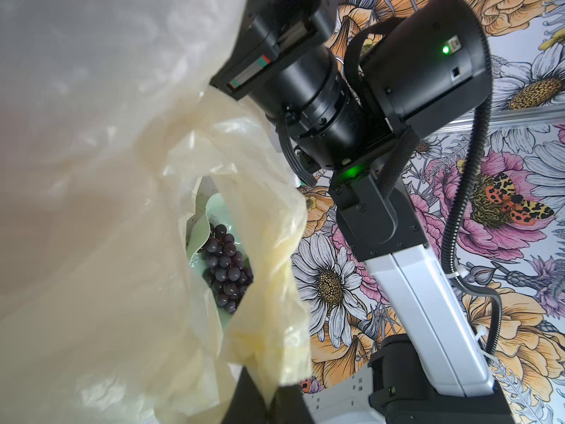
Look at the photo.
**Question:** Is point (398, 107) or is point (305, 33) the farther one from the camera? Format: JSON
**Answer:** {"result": "point (398, 107)"}

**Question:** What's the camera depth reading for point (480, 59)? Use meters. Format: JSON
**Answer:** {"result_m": 0.134}

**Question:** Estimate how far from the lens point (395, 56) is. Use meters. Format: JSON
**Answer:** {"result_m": 0.147}

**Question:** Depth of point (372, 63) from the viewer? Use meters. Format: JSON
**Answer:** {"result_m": 0.155}

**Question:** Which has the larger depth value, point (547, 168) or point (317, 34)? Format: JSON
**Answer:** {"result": "point (547, 168)"}

